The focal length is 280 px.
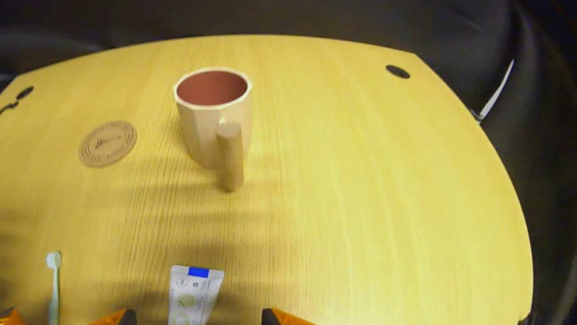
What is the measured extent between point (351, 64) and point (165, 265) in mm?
515

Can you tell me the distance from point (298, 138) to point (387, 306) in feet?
0.80

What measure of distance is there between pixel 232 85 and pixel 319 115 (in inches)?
5.69

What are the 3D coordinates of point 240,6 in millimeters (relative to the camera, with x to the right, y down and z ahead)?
(-64, -376, 478)

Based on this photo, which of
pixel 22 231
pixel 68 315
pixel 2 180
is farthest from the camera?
pixel 2 180

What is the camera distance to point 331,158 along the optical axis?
0.34 metres

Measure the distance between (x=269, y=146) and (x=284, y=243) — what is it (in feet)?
0.46

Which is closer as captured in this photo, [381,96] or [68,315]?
[68,315]

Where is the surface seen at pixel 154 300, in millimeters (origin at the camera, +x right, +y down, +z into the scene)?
(-115, 145, 194)

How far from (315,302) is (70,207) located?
307 millimetres

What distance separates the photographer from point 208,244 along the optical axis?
0.24 m

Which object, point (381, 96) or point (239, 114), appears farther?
point (381, 96)

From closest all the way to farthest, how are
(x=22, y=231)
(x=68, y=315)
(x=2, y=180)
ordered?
(x=68, y=315), (x=22, y=231), (x=2, y=180)

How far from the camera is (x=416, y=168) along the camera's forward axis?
0.35 m

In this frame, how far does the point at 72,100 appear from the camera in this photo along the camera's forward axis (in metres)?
0.38

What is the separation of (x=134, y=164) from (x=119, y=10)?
422mm

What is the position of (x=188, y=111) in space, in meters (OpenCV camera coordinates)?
(-0.090, -0.056, 0.234)

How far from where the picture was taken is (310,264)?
24.3cm

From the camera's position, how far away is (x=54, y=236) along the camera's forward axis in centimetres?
21.1

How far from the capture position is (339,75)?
1.550ft

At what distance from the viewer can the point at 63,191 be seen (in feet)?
0.83

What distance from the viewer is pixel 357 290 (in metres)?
0.23

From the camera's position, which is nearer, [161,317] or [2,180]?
[161,317]
